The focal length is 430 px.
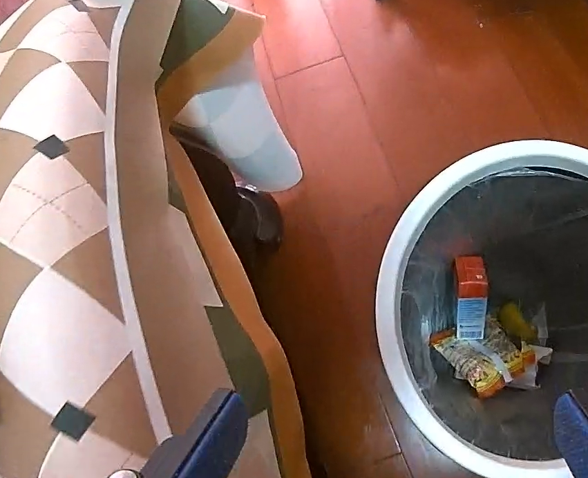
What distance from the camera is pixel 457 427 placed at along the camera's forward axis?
10.28 inches

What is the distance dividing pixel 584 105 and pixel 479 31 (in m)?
0.219

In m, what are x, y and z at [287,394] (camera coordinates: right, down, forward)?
(-0.008, 0.111, 0.292)

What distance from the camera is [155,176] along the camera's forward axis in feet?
0.758

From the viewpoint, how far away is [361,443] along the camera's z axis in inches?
19.40

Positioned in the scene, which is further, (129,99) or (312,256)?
(312,256)

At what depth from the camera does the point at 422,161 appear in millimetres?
574

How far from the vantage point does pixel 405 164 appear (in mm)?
579

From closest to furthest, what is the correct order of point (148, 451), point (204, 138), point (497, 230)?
point (148, 451)
point (497, 230)
point (204, 138)

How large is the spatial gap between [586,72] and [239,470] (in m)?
0.737

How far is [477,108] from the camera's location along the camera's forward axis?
573mm

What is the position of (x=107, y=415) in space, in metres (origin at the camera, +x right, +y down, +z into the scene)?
(-0.073, 0.062, 0.138)

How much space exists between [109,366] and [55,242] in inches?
2.17

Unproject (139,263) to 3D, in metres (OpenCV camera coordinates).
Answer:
(-0.072, 0.010, 0.188)

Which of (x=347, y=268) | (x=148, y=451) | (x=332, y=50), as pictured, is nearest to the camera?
(x=148, y=451)

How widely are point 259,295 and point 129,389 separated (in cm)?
43.7

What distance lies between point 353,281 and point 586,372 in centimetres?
31.6

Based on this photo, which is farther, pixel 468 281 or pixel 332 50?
pixel 332 50

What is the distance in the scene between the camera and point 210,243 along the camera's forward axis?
31.2cm

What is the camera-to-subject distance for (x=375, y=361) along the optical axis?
1.699 ft

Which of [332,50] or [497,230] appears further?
[332,50]

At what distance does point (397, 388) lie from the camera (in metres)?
0.254

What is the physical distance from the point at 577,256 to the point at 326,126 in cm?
41.0
